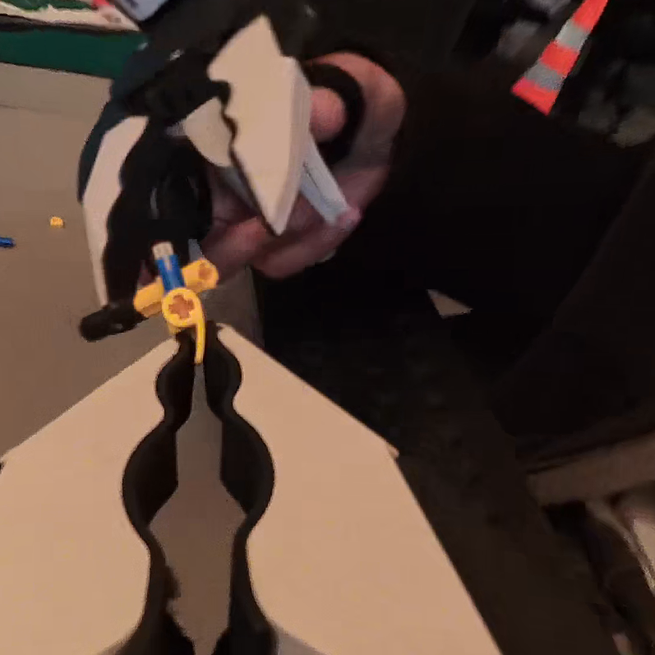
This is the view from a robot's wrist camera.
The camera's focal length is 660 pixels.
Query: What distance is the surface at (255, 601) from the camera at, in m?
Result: 0.072 meters.
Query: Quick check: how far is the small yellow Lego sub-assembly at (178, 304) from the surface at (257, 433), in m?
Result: Approximately 0.049 meters.
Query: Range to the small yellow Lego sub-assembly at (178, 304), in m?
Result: Estimated at 0.139 meters.
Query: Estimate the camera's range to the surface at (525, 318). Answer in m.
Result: Around 0.397 meters.
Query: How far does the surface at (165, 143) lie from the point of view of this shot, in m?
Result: Somewhere near 0.251 meters.
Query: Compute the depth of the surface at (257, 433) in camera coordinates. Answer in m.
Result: 0.100 meters.
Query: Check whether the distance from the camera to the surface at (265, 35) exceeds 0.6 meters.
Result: No.
